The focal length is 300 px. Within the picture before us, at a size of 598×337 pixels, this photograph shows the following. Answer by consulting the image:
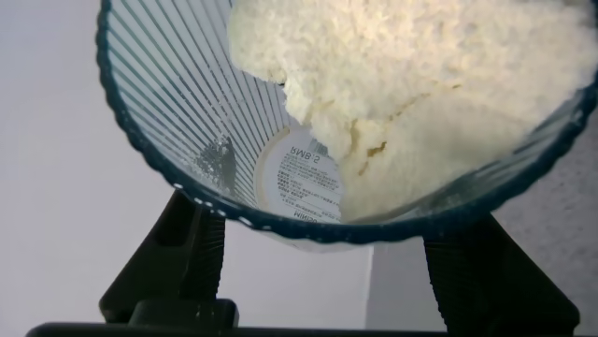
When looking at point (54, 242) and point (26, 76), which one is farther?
point (54, 242)

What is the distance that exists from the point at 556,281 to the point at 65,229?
2.161ft

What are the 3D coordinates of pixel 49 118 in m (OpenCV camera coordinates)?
(-0.381, -0.076, 0.467)

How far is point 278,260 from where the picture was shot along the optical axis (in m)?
0.675

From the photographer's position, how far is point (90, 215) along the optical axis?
1.664ft

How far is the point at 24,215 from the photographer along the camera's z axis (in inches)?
19.21

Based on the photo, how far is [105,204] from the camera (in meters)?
0.509

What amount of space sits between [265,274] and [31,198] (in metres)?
0.454

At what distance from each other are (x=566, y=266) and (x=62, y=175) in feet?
2.135

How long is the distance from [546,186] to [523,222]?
1.79 inches

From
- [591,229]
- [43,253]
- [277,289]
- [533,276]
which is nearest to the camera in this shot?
[533,276]

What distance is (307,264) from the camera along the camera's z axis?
2.305 ft

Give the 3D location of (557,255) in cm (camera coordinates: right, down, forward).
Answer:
(22.0, 7.3, 24.9)

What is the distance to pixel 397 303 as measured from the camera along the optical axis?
62.4 cm

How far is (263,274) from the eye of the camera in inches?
26.68

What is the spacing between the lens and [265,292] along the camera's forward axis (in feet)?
2.286

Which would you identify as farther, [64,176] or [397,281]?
[397,281]
